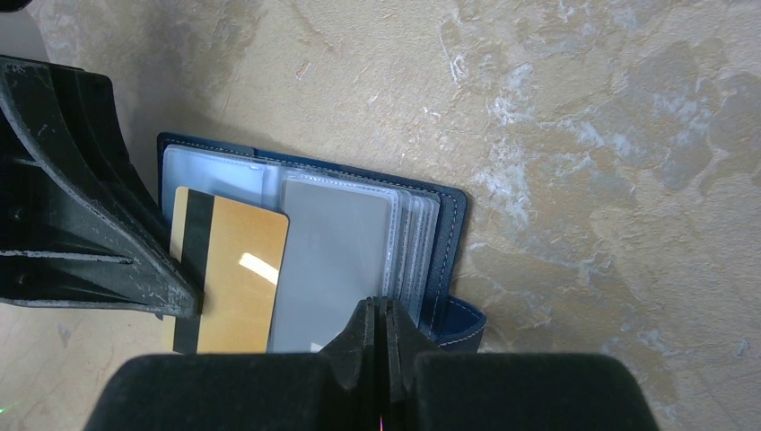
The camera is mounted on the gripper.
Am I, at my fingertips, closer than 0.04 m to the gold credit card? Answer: no
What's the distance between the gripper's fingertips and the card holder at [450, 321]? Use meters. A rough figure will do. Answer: 0.03 m
